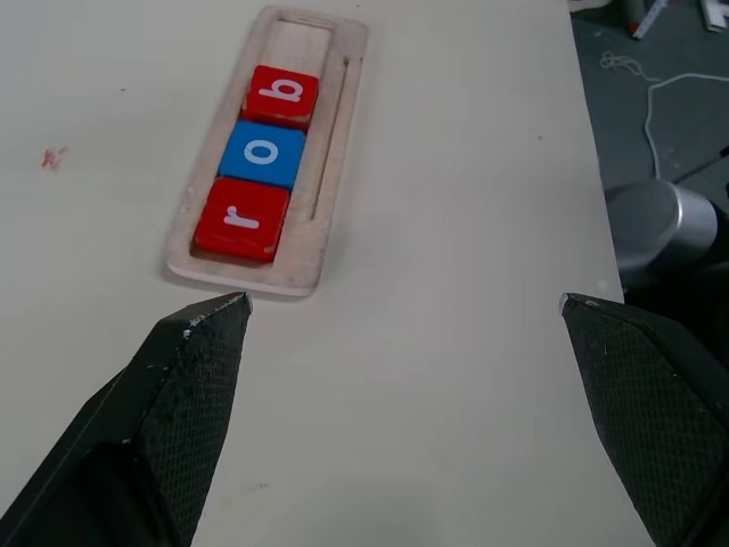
how much further is the tray at (x=299, y=33) than the spot at pixel (x=179, y=490) from the cam
(in centimetres)
Answer:
17.1
What's the distance from my viewpoint to the spot at pixel (x=187, y=421), in centimetres?
Answer:
6.9
What is the distance between the camera and the spot at pixel (x=322, y=334), in centimetres?
Answer:
16.9
